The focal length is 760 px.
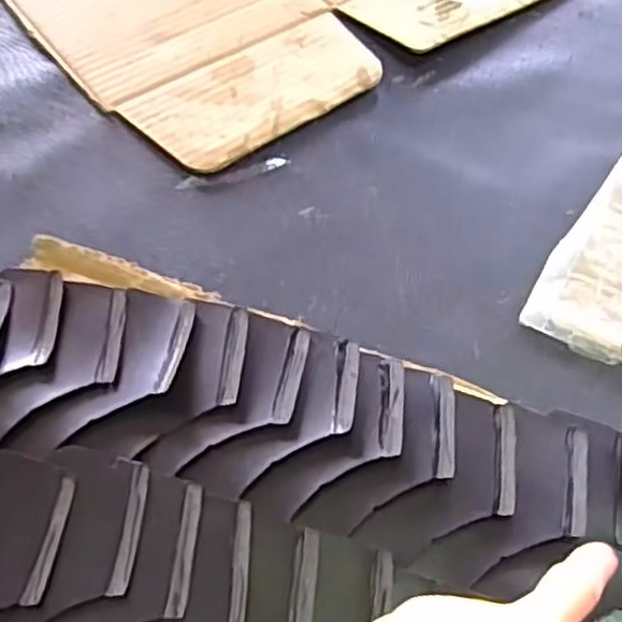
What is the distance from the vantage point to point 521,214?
1.247 feet

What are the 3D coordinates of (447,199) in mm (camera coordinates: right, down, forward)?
(72, -57, 392)

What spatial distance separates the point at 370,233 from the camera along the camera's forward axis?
0.383 m

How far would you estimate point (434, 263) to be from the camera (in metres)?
0.370

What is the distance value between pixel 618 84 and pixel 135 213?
27.4cm

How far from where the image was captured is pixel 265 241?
1.264 feet

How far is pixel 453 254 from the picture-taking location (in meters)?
0.372

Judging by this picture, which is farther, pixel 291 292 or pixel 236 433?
pixel 291 292

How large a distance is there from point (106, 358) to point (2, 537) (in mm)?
80

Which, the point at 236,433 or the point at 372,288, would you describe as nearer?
the point at 236,433

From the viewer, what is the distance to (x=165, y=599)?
26.9 centimetres

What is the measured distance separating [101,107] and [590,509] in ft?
1.094

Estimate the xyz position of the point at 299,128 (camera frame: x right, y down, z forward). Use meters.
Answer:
(-0.003, -0.097, 0.426)

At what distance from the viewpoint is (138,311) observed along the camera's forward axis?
0.349 m

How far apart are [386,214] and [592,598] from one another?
8.82 inches

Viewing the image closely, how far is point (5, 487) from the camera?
11.93 inches

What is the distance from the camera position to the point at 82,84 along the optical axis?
460 mm

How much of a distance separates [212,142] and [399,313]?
0.471ft

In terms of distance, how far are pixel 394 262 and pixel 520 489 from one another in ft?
0.449

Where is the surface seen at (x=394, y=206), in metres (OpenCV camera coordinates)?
(0.045, -0.052, 0.392)
